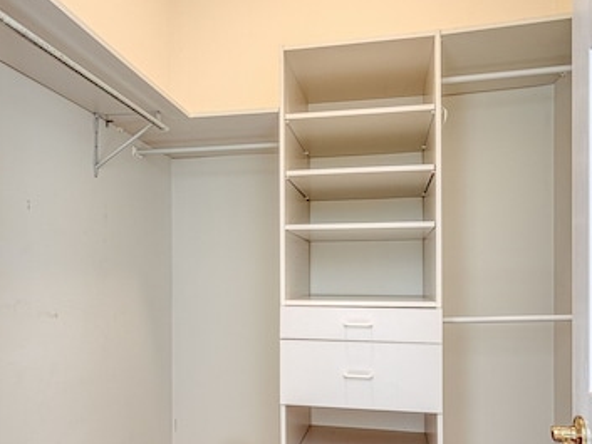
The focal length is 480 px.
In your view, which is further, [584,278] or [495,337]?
[495,337]

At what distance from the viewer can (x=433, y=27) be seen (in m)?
2.35

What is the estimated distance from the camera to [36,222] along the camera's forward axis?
1.58 metres

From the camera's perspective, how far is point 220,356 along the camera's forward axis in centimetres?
242

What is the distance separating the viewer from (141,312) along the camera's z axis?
2.19m

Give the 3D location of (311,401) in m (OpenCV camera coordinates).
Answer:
(0.05, 0.66, 1.68)

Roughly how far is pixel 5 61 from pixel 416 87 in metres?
1.53

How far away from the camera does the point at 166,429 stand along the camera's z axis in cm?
236

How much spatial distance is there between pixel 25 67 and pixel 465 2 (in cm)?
183

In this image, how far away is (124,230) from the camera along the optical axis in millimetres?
2098

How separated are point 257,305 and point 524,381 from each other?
1288 mm

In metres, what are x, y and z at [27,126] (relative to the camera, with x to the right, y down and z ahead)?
(-0.87, -0.30, 1.59)

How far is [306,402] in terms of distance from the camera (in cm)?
168

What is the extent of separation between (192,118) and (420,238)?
1.11 meters

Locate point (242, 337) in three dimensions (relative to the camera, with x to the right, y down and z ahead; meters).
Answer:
(-0.28, 0.60, 2.41)

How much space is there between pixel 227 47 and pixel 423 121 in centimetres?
115

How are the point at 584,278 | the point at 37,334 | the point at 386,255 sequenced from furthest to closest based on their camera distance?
1. the point at 386,255
2. the point at 37,334
3. the point at 584,278

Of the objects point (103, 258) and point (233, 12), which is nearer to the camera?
point (103, 258)

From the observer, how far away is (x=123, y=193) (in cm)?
210

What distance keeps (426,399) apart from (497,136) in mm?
1274

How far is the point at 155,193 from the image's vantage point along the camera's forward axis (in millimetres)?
2378

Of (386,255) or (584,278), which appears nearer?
(584,278)

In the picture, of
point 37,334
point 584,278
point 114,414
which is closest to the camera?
point 584,278
